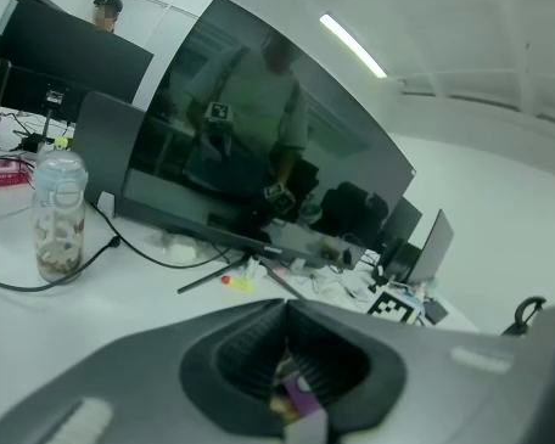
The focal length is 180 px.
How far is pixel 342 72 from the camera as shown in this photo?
2.476 metres

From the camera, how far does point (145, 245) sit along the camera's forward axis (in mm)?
360

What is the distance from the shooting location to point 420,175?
2369mm

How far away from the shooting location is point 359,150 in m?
0.362

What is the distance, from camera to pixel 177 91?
0.692ft

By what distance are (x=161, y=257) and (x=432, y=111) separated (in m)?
4.133

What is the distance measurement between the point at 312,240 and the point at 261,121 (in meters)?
0.292

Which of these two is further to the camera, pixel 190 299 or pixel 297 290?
pixel 297 290

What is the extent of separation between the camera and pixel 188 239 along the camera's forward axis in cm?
39.9

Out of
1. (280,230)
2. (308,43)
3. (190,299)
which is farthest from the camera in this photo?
(308,43)

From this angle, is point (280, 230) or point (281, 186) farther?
point (280, 230)

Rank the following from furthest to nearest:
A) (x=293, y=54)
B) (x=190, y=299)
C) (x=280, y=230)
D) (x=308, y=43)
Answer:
(x=308, y=43) > (x=280, y=230) > (x=190, y=299) > (x=293, y=54)

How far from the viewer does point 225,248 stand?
49.8cm

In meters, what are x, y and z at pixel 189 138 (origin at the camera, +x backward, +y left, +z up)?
(-0.249, 0.136, 0.127)

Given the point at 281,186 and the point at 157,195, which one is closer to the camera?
the point at 157,195

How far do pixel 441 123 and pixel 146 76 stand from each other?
14.700 ft

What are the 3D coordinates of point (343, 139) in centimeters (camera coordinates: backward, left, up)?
(-33.6, -13.4, 16.7)

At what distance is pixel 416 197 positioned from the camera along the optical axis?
92.65 inches

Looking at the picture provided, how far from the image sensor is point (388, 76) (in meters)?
2.078

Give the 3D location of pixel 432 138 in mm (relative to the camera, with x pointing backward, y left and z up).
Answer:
(-2288, -2569, 1360)

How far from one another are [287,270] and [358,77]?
3.694m

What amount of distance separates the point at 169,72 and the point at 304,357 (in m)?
0.349

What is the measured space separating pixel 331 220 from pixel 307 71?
1.055 feet
